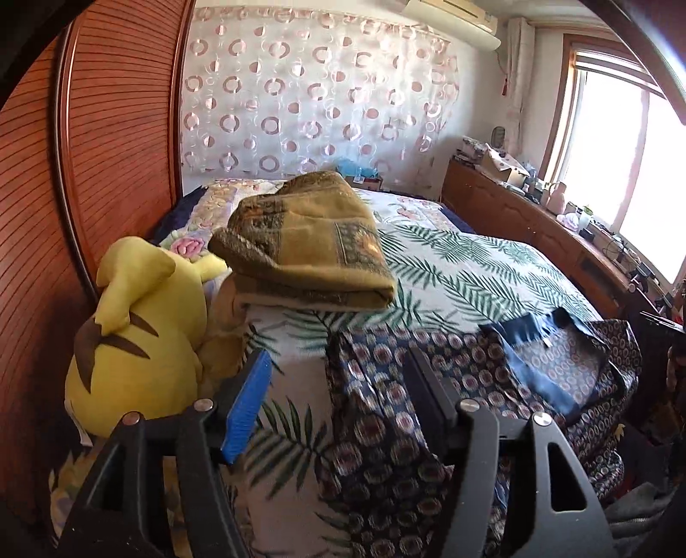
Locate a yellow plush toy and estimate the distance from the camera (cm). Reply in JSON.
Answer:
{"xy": [137, 335], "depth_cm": 29.3}

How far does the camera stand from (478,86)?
157.6 centimetres

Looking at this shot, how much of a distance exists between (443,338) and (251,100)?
2.025 metres

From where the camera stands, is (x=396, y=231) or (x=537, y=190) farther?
(x=537, y=190)

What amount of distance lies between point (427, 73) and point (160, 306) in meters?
2.303

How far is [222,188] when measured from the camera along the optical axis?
43.26 inches

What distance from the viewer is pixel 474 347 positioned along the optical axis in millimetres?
219

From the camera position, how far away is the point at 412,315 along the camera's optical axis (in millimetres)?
278

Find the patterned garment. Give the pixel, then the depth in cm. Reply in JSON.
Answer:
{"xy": [471, 365], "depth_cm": 20.8}

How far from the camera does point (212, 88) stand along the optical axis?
1355 millimetres

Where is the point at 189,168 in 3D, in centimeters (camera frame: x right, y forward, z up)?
(-116.5, 170.8, 94.8)

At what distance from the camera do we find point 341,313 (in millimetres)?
265

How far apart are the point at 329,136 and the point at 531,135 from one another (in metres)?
1.679

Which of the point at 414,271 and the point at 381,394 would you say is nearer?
the point at 381,394

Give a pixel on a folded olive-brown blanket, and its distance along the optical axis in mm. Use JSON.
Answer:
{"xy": [300, 245], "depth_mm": 267}

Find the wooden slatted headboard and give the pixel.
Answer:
(107, 129)

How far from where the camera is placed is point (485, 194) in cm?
167.7

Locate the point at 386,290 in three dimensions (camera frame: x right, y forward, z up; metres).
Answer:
(0.049, 0.256, -0.001)

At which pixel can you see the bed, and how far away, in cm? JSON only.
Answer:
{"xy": [493, 266], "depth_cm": 40.8}

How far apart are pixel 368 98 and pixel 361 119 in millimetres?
182

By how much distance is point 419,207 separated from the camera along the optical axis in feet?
4.617

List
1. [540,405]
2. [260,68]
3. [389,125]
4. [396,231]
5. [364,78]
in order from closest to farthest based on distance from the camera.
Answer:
1. [540,405]
2. [396,231]
3. [260,68]
4. [364,78]
5. [389,125]
